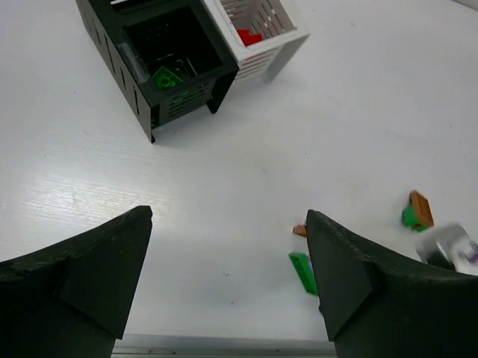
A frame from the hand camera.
(1) If you trim the photo inward from its left edge, which gets cut off first, the brown-and-green lego at (x=418, y=211) or the green lego at (x=166, y=78)?
Solution: The green lego
(2) If this image were projected onto a thin translucent screen, which side of the green lego at (x=166, y=78) would the red lego at (x=250, y=36) seem to be on, right or left, to someone standing behind the screen?
Solution: Left
(3) If fog creeps into the image from the bottom edge, which of the red lego at (x=250, y=36) or the brown-and-green lego at (x=418, y=211) is swallowed first?
Solution: The brown-and-green lego
